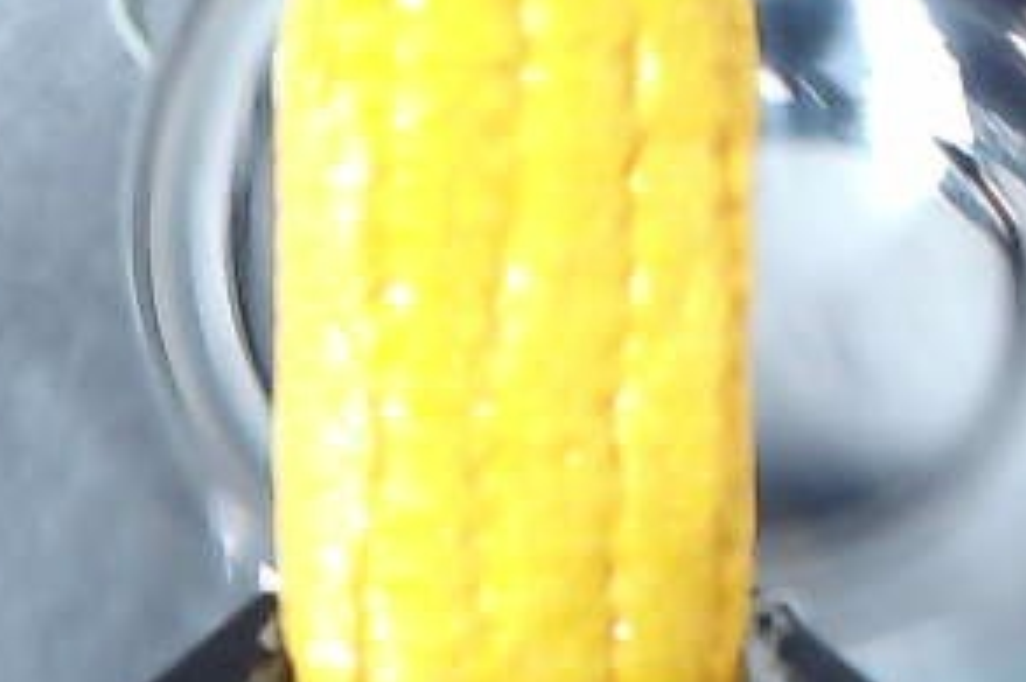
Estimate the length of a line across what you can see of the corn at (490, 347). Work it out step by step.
Real size ~ 3.4 cm
Opposite edges: (274, 347), (744, 347)
Size in the image = 744 - 274 = 470 px
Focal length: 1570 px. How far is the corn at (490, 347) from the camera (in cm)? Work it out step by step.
Depth = focal length * real size / size in the image = 1570 * 3.4 / 470 = 11.4 cm
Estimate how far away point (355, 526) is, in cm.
10.9
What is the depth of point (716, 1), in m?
0.11
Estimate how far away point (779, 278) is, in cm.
40.9
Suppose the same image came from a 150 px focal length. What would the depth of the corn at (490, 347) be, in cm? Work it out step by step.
Depth = focal length * real size / size in the image = 150 * 3.4 / 470 = 1.1 cm
